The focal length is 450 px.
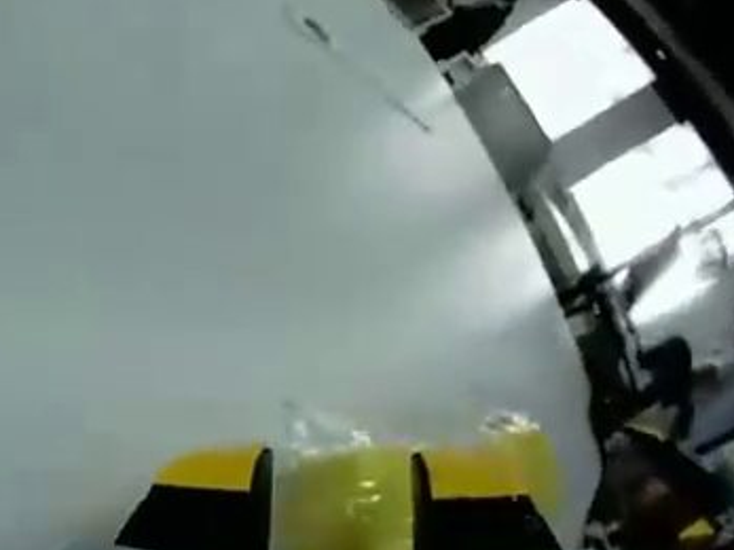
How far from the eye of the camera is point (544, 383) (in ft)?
1.700

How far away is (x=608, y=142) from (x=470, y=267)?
5.009 m

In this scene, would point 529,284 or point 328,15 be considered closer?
point 328,15

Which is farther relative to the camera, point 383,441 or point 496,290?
point 496,290

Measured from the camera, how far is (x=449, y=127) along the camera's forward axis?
77.8 centimetres

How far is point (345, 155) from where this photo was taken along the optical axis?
33.4 cm

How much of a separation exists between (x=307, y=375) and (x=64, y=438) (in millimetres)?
112

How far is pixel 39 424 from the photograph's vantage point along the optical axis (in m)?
0.092

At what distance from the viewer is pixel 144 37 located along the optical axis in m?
0.197

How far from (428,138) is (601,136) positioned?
4.893 metres

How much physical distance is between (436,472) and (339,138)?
29.0cm

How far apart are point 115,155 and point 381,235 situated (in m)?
0.201

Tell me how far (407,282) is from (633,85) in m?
5.501

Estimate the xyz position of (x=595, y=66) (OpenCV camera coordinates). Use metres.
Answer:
(2.821, -2.454, 4.509)

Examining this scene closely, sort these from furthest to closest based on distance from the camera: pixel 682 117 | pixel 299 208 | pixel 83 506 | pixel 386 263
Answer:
pixel 682 117
pixel 386 263
pixel 299 208
pixel 83 506

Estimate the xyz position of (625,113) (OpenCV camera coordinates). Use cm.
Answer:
(302.9, -180.1, 433.8)

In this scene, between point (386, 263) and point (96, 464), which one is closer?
point (96, 464)

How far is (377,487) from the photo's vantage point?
5.44 inches

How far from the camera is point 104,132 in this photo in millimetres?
153

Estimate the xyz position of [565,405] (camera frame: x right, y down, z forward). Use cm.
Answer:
(27.9, 18.6, 57.0)

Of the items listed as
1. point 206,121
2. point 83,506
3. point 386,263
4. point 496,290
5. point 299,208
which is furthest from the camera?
point 496,290

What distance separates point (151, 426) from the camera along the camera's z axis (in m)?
0.122

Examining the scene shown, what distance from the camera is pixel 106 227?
0.139 metres
